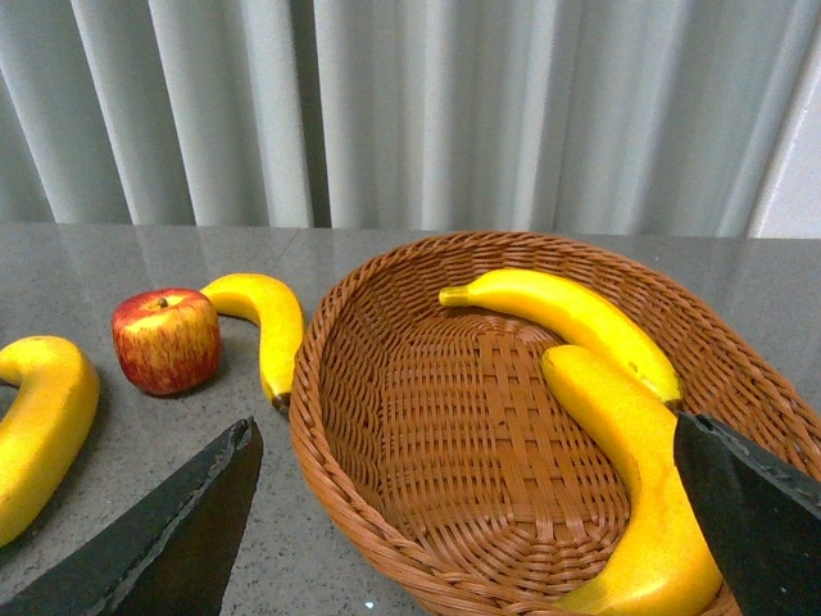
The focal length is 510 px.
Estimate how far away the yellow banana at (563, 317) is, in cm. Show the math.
Actual size ~ 16.0 cm
Opposite edges: (476, 279), (671, 365)
Size in the image = sqrt((671 - 476)**2 + (365 - 279)**2) = 213 px
Depth = focal length * actual size / size in the image = 510 * 16.0 / 213 = 38.3 cm
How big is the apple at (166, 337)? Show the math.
Actual size ~ 7.5 cm
Opposite edges: (159, 289), (174, 393)
Size in the image = sqrt((174 - 159)**2 + (393 - 289)**2) = 105 px
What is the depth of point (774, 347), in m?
0.413
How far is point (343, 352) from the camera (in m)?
0.325
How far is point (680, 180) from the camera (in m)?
0.626
